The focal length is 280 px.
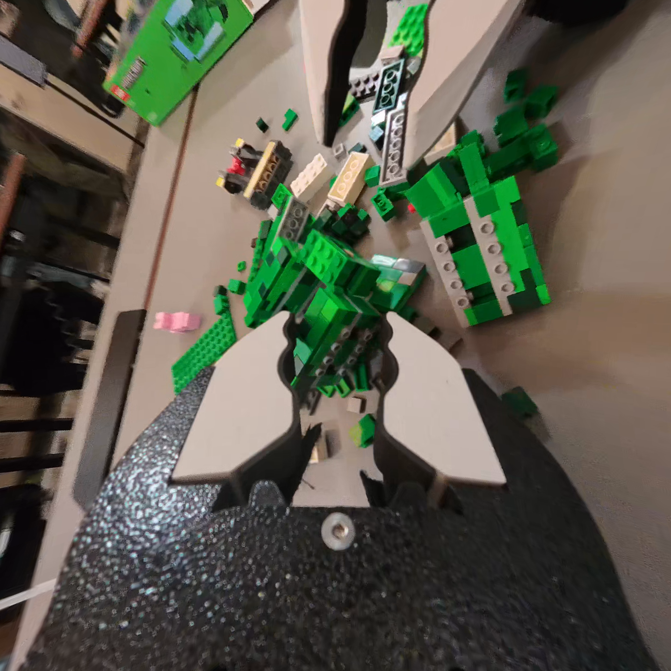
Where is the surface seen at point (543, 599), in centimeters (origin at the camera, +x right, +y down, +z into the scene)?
(3.1, 4.0, 4.2)

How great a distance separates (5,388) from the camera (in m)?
2.575

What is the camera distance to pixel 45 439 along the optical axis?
2.828m

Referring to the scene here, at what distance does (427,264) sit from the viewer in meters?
0.151

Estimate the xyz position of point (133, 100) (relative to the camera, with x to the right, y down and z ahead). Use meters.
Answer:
(-0.318, -0.369, 0.443)

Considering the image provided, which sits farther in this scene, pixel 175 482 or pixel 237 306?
pixel 237 306

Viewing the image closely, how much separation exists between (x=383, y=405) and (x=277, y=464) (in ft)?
0.105

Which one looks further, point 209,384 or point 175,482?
point 209,384

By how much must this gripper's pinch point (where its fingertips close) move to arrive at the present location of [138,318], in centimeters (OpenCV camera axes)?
(-25.7, -1.2, 22.4)

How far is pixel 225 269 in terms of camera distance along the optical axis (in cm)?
26.9

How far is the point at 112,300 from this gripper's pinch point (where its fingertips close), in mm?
465

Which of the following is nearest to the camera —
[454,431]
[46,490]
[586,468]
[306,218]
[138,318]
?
[454,431]

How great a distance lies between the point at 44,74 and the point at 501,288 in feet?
10.489

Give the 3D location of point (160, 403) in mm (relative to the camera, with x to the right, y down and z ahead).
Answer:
(-180, 70, 289)

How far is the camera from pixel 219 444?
68 millimetres

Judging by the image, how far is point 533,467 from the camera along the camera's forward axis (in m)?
0.064

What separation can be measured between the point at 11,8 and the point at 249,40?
10.398ft

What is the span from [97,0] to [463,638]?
2.681 metres

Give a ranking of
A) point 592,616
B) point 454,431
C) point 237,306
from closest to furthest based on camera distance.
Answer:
point 592,616 → point 454,431 → point 237,306

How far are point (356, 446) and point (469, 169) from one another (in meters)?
0.138

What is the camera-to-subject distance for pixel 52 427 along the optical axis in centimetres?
142.4

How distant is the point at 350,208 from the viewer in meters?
0.171

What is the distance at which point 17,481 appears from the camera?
7.715ft

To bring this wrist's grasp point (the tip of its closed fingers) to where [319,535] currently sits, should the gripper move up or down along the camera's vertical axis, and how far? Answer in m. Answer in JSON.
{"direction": "down", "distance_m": 0.044}

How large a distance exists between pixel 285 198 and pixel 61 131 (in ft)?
14.042

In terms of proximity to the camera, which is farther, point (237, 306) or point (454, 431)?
point (237, 306)

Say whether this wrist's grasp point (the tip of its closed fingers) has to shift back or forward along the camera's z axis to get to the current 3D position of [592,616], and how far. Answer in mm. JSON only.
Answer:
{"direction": "back", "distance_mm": 100}
